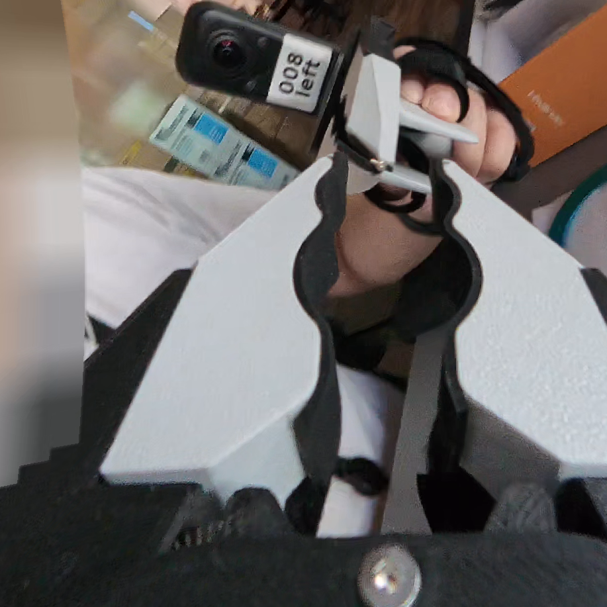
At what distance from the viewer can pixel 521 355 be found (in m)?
0.076

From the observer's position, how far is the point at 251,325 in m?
0.088

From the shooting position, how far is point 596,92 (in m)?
0.341

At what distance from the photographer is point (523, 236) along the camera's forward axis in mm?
96

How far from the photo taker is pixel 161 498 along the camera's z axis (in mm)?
70

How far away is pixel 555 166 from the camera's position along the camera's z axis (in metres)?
0.395

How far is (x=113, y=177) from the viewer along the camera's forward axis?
1.647ft

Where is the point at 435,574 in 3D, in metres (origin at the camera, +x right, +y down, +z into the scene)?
(0.013, 0.025, 0.055)

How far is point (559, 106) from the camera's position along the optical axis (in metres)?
0.359

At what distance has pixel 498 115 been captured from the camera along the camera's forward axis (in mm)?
259
